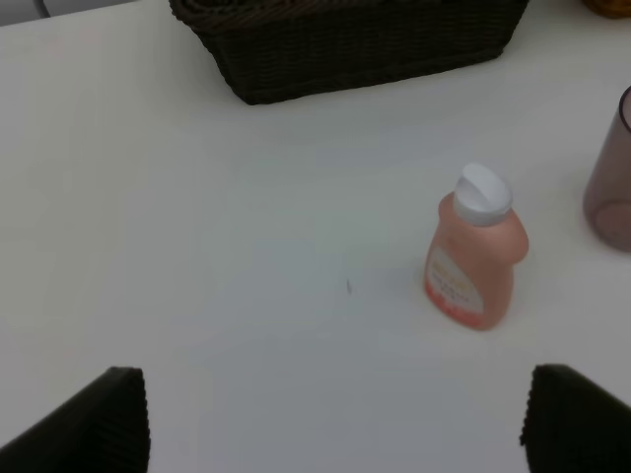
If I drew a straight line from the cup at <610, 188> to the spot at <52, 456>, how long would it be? ~14.0 inches
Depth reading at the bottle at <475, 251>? ~12.2 inches
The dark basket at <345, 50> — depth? ~18.1 inches
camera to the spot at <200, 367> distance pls ~14.3 inches
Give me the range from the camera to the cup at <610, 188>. ~14.4 inches
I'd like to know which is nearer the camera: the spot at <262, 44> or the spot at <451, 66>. the spot at <262, 44>
